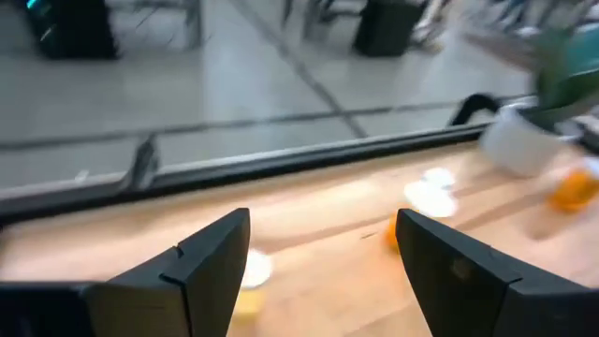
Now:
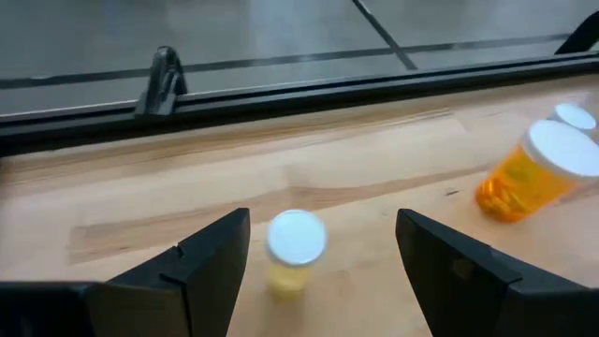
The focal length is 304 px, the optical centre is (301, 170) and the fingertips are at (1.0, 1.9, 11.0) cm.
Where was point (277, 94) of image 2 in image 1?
[238, 166]
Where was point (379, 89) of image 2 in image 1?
[315, 159]
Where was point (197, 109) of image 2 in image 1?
[172, 181]
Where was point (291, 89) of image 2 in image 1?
[249, 162]
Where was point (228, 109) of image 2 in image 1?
[198, 180]
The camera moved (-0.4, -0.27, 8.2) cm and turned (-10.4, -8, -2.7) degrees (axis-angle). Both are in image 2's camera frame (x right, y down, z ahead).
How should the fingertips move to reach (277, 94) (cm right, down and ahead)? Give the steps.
In image 1: (238, 166)
Lens distortion: small
With the camera's turn undone = (238, 166) rotated by (10.4, 8, 2.7) degrees = (282, 109)
Disparity in y = 109 - 94 = 15 px
Pixels from centre = 109 - 170 = -61 px
Depth = (focal length * move down - pixels from centre * move ahead) / disparity = (304 * (-0.27) - (-61) * 8.2) / 15 = (-82.08 - (-500.2)) / 15 = 418.12 / 15 = 27.9 cm
Right of the camera = (x - centre x) * depth / focal length = (277 - 301) * 27.9 / 304 = -2.2 cm
Down from the camera = (y - centre y) * depth / focal length = (94 - 170) * 27.9 / 304 = -7.0 cm
Offset = (right, down, depth) - fingertips = (-2.2, -7.0, 27.9) - (1.0, 1.9, 11.0) = (-3.2, -8.9, 16.9) cm
Would the fingertips close on that exact spot? no
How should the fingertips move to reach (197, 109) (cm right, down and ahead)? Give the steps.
In image 1: (172, 181)
Lens distortion: small
With the camera's turn undone = (172, 181) rotated by (10.4, 8, 2.7) degrees = (219, 121)
Disparity in x = 219 - 197 = 22 px
Pixels from centre = 219 - 301 = -82 px
Depth = (focal length * move right - pixels from centre * move ahead) / disparity = (304 * (-0.4) - (-82) * 8.2) / 22 = (-121.6 - (-672.4)) / 22 = 550.8 / 22 = 25.0 cm
Right of the camera = (x - centre x) * depth / focal length = (197 - 301) * 25.0 / 304 = -8.6 cm
Down from the camera = (y - centre y) * depth / focal length = (109 - 170) * 25.0 / 304 = -5.0 cm
Offset = (right, down, depth) - fingertips = (-8.6, -5.0, 25.0) - (1.0, 1.9, 11.0) = (-9.6, -6.9, 14.0) cm
Would the fingertips close on that exact spot? no
